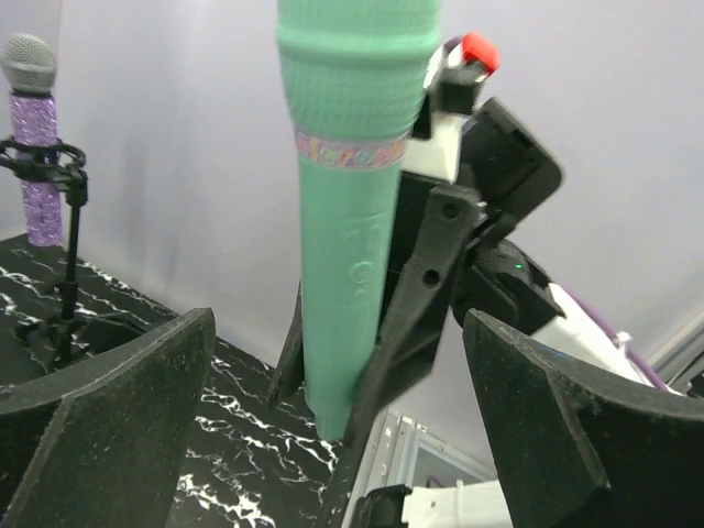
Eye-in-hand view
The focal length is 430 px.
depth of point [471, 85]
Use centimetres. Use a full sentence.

Point [471, 85] sits 18.9 cm from the camera.

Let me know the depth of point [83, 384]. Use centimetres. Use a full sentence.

Point [83, 384] sits 8.2 cm from the camera.

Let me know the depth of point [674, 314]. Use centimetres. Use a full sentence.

Along the camera's viewing axis, point [674, 314] is 58.1 cm out.

